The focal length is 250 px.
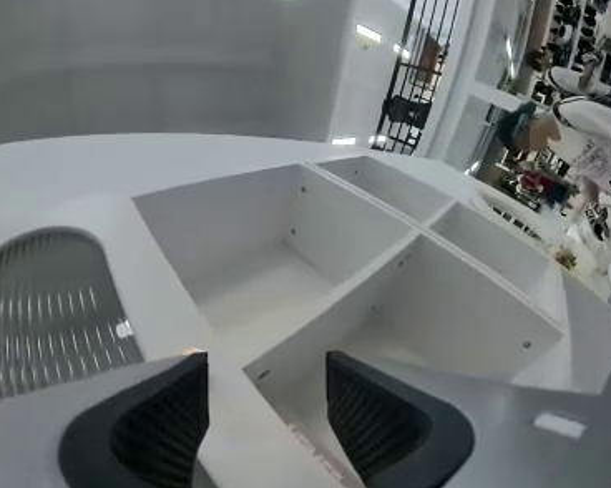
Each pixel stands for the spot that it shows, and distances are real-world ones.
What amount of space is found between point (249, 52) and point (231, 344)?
15.753ft

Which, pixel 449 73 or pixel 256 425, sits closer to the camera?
pixel 256 425

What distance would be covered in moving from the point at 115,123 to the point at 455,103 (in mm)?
5121

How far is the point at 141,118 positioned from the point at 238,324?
13.993 ft

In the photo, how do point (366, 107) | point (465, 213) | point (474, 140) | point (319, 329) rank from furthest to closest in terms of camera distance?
point (366, 107) → point (474, 140) → point (465, 213) → point (319, 329)

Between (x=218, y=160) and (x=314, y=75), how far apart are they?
4.499 m

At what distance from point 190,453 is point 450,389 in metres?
0.123

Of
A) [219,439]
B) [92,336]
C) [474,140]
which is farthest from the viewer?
[474,140]

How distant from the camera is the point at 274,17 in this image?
3405mm

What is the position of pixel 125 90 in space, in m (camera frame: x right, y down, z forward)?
(-2.662, -2.333, 2.816)

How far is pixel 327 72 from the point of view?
14.806ft

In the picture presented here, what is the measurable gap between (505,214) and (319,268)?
1584mm

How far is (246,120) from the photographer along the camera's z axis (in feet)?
14.392

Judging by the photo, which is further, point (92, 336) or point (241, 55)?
point (241, 55)

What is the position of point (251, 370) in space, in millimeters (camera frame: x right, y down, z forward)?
(-48, 120, 218)

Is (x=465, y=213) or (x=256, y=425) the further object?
(x=465, y=213)

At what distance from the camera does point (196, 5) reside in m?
2.667

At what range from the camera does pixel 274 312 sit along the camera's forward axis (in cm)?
53.0

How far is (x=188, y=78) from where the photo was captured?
332.2 cm

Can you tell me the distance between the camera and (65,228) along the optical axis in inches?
9.39

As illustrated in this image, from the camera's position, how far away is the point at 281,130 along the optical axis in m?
4.948

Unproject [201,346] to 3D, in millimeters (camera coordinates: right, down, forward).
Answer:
(-83, 84, 185)

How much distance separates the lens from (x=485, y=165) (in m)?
5.194
